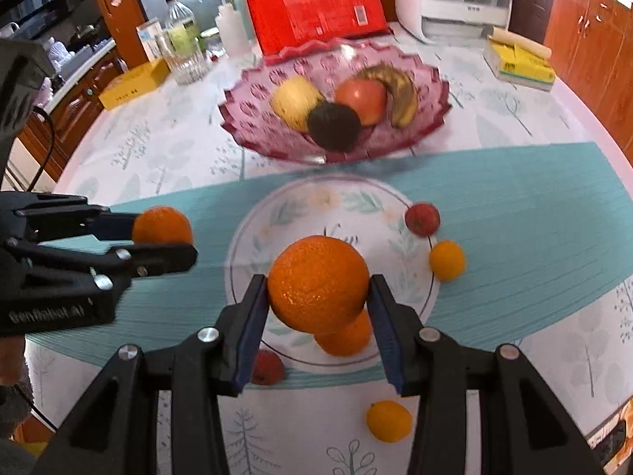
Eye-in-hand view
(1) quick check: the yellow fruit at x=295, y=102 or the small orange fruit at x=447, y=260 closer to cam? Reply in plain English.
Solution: Pretty sure it's the small orange fruit.
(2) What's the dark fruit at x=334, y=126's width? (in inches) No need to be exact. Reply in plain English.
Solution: 2 in wide.
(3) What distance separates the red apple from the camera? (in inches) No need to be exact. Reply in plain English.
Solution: About 12 in from the camera.
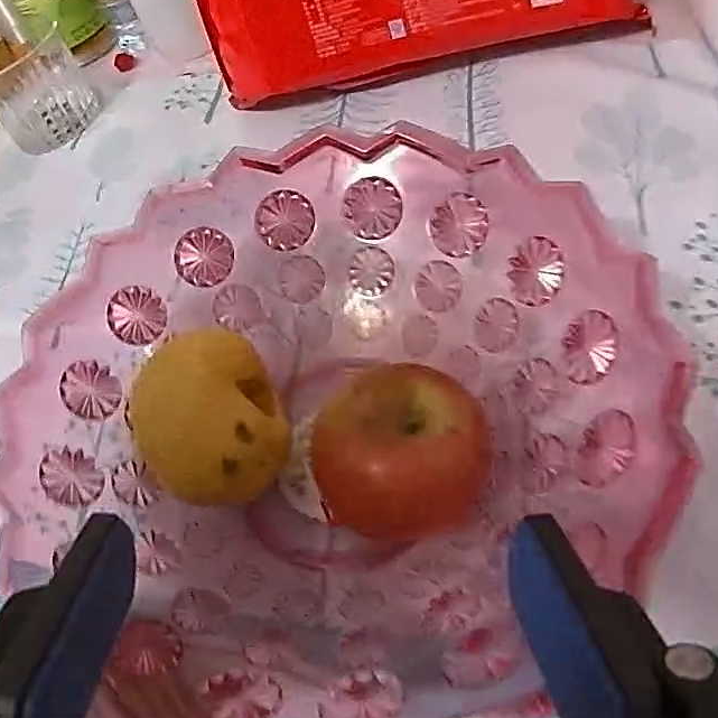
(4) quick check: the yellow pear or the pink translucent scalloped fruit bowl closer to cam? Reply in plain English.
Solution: Pretty sure it's the yellow pear.
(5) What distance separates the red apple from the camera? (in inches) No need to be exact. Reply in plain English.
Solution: About 9 in from the camera.
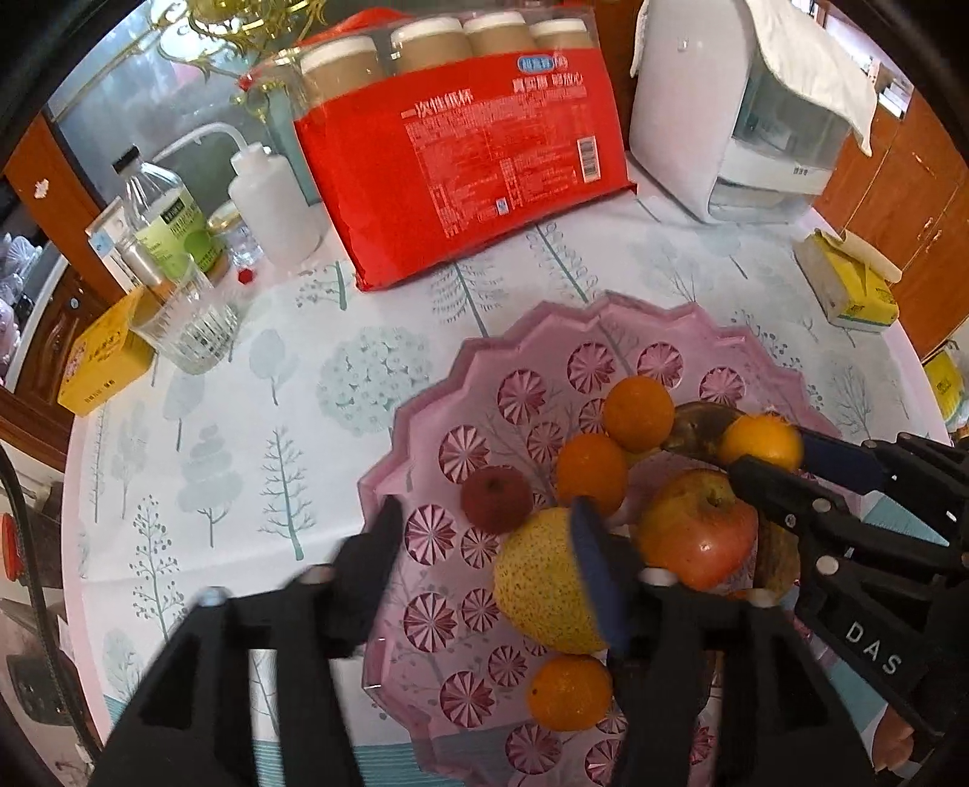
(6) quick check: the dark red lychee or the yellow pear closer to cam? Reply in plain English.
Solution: Pretty sure it's the yellow pear.
